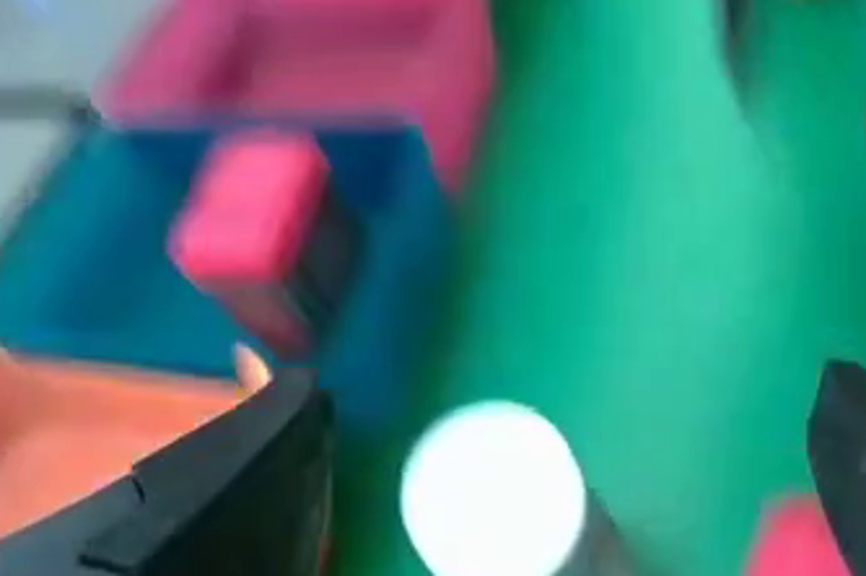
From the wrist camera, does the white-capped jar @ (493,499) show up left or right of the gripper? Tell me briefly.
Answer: Measured against the claw, the white-capped jar @ (493,499) lies left.
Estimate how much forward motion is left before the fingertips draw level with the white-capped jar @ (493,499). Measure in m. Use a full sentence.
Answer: Along the gripper's pointing direction, the white-capped jar @ (493,499) lies ahead of the fingertips by 0.080 m.
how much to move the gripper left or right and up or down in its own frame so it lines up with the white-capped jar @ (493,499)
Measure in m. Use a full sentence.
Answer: It's 0.010 m left and 0.072 m down in the gripper's frame.
